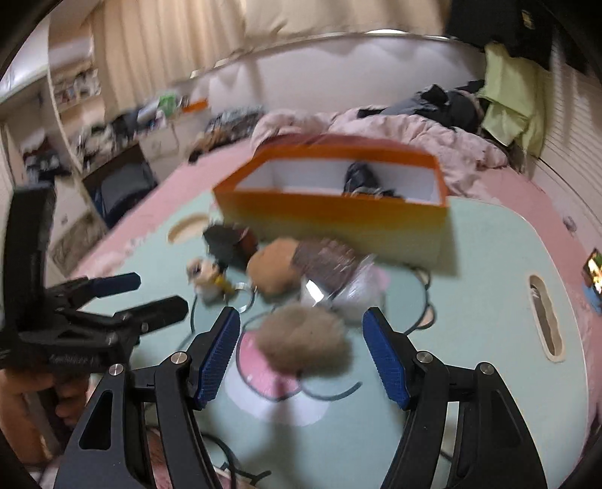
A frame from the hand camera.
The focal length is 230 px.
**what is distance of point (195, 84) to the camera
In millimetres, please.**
1203 millimetres

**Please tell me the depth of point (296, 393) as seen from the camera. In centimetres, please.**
13.0 centimetres

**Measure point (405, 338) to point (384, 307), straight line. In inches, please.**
3.5 inches

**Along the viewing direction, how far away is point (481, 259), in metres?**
0.177 metres

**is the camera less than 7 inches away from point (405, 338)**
yes

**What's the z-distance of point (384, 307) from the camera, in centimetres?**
16.6 centimetres

